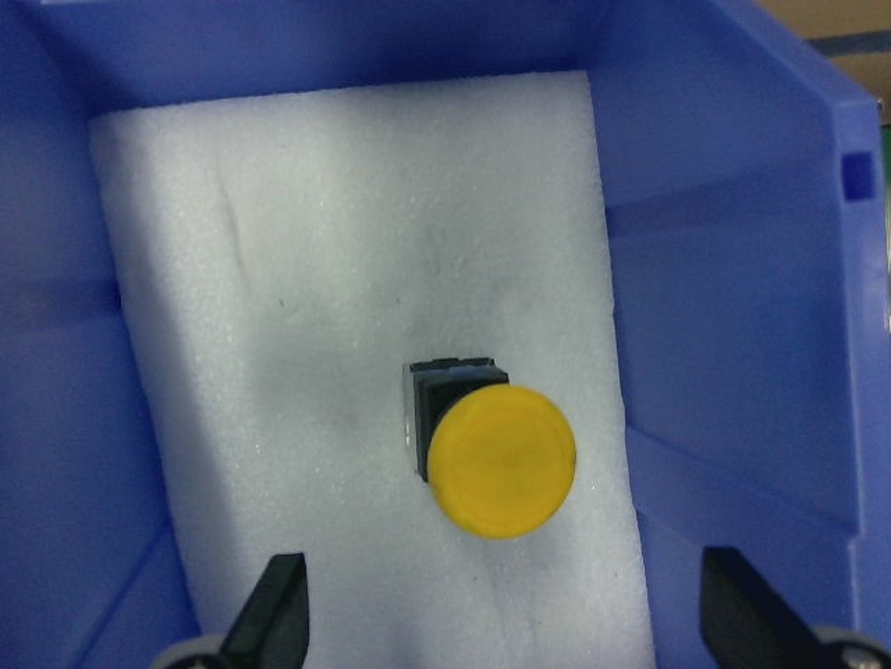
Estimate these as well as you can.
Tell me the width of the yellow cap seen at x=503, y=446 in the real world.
3.7 cm.

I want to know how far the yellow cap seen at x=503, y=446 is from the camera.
15.7 cm.

